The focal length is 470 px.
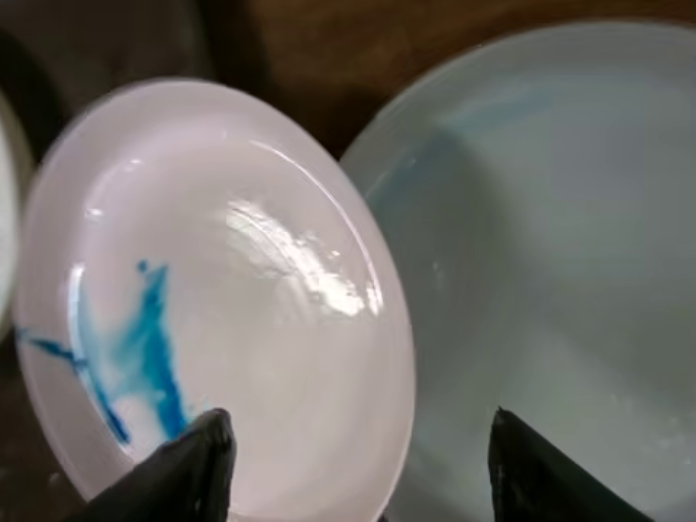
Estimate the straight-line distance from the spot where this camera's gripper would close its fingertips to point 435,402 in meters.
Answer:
0.08

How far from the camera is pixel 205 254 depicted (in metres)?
0.18

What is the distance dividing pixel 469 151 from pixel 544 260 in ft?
0.15

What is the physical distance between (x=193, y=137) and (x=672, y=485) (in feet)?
0.67

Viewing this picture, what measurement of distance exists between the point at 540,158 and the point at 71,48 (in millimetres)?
201

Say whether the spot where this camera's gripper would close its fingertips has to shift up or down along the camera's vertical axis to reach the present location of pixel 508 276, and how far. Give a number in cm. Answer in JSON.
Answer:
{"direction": "up", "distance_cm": 2.9}

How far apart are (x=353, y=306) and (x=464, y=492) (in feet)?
0.26

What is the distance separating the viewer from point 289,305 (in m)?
0.18

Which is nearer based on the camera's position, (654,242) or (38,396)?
(654,242)

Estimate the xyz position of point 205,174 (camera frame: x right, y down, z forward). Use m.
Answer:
(-0.052, -0.031, 0.173)

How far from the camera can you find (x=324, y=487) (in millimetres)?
181

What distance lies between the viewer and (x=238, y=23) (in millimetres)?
184

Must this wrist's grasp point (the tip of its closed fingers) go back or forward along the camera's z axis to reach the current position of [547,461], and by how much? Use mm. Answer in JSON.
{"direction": "back", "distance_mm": 26}

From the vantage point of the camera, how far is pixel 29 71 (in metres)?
0.21

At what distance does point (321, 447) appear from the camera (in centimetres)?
17.9

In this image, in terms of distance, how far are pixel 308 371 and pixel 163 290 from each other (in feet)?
0.22

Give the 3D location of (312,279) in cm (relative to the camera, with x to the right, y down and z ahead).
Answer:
(-1.3, 0.6, 17.0)

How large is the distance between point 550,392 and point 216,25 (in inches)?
7.33

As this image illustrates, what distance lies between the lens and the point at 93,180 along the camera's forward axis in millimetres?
184

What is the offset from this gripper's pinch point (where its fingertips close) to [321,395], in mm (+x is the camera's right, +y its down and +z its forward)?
(-12, 16, 81)

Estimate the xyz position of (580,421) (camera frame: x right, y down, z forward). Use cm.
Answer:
(8.0, 5.5, 15.8)

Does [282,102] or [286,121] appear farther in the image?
[282,102]

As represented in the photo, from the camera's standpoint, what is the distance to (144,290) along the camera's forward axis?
0.20 metres

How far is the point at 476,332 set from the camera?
164 mm

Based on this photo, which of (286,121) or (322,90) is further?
(322,90)
